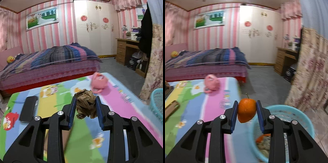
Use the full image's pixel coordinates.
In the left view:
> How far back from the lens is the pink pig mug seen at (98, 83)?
Depth: 0.346 metres.
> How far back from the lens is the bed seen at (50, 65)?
Depth: 0.985 metres.
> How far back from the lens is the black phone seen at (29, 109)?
Depth: 0.275 metres.
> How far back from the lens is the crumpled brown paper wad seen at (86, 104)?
Depth: 0.105 metres.
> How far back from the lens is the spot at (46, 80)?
Depth: 1.065 metres.
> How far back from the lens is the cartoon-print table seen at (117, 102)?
Depth: 0.288 metres.
